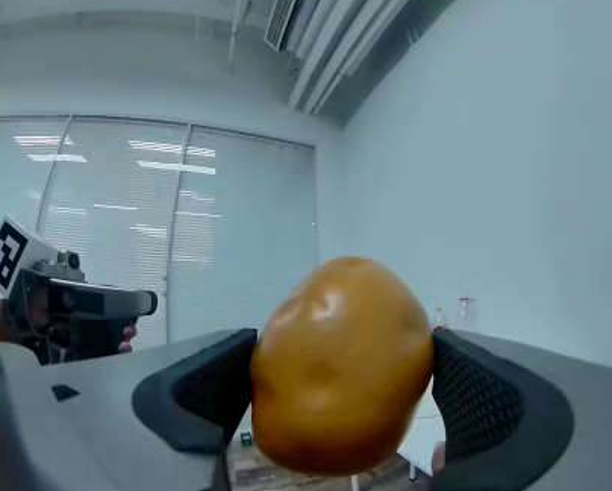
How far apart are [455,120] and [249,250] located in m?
1.609

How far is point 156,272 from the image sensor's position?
5.079 feet

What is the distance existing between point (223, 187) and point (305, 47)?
4.228ft

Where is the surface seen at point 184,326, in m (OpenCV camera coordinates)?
(-0.866, 0.575, 1.553)

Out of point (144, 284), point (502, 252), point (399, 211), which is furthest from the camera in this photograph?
point (144, 284)

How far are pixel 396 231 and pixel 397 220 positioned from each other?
2.67 inches

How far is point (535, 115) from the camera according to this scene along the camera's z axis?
506 millimetres

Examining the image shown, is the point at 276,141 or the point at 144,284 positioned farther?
the point at 276,141

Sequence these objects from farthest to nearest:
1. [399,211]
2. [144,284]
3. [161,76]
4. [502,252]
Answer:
[161,76], [144,284], [399,211], [502,252]

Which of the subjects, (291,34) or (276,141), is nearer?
(291,34)

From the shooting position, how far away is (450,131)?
92.0 cm

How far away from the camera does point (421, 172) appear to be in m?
1.132

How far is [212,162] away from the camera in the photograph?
5.837ft

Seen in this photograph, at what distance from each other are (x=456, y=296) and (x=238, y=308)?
1.424 m

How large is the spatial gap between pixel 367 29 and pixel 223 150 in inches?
57.69

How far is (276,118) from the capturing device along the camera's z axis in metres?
2.006

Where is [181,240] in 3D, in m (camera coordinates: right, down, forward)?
(-0.918, -0.025, 1.634)

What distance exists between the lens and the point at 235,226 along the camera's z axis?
5.797ft

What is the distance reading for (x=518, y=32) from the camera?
463 mm

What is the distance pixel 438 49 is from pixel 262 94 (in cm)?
165.7

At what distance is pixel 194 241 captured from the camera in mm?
1665

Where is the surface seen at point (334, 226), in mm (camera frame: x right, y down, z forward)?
(244, -166, 2005)
